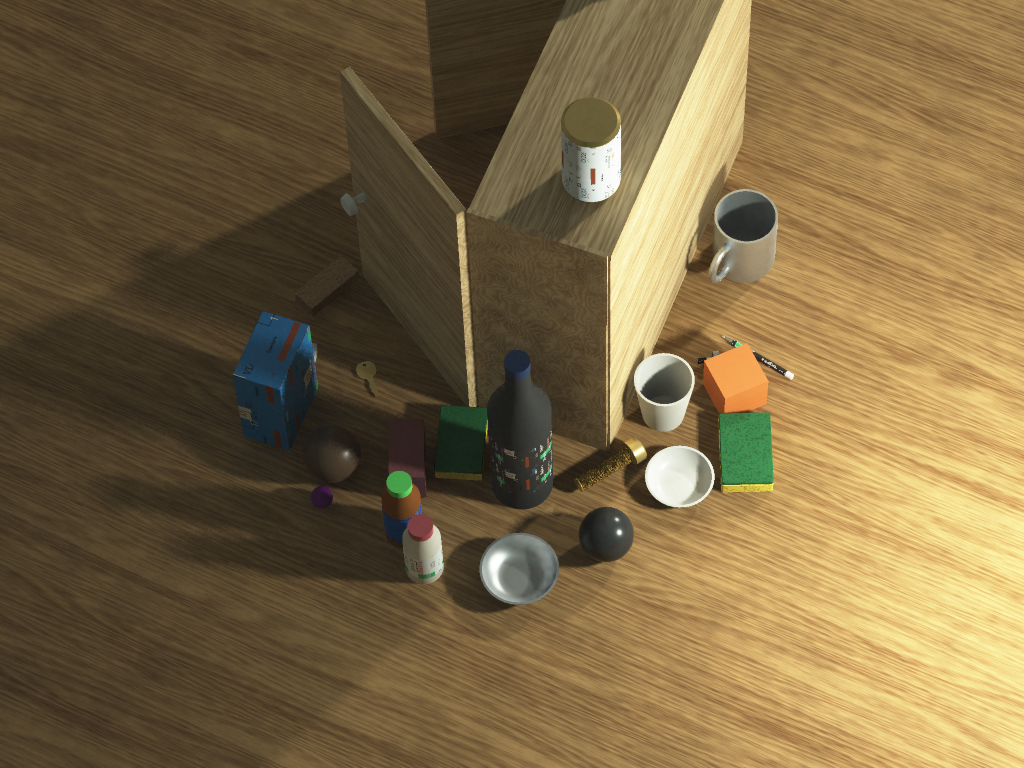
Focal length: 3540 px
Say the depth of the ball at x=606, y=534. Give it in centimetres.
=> 422
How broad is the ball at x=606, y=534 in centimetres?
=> 6
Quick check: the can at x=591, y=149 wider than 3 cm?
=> Yes.
